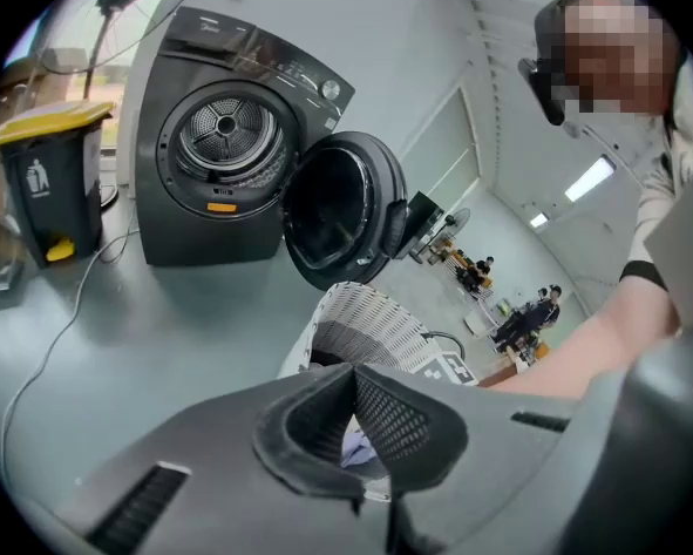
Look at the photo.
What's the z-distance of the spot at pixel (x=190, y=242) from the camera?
~53.3 centimeters
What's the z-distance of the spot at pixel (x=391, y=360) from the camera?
~49.7 centimeters
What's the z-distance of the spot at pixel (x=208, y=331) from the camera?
~48.9 centimeters
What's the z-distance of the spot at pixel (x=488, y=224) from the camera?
~421.8 centimeters
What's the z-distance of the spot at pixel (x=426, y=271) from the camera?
~331.1 centimeters
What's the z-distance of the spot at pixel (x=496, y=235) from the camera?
~411.2 centimeters
